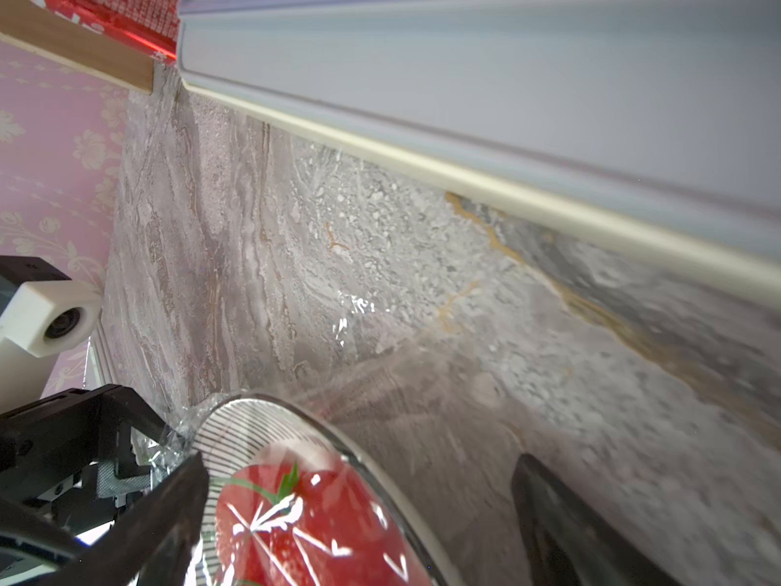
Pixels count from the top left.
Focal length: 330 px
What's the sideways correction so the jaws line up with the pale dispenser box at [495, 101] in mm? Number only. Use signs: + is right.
20
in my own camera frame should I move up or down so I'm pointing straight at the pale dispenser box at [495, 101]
up
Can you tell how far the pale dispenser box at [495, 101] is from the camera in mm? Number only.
48
